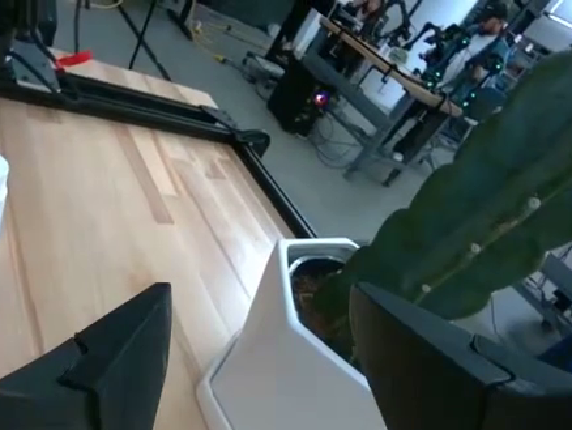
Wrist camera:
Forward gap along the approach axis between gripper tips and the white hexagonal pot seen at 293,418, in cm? around 10.1 centimetres
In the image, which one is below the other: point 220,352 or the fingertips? point 220,352
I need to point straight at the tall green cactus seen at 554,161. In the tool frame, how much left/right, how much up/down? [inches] 5.0 inches to the right, then 0.8 inches up
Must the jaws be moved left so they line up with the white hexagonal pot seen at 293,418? no
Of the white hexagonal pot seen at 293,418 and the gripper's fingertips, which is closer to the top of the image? the gripper's fingertips
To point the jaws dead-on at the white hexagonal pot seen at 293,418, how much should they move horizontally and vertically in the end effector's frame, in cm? 2.6 centimetres to the right, then 13.6 centimetres down
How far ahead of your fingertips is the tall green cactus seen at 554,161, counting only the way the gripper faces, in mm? around 83 millimetres
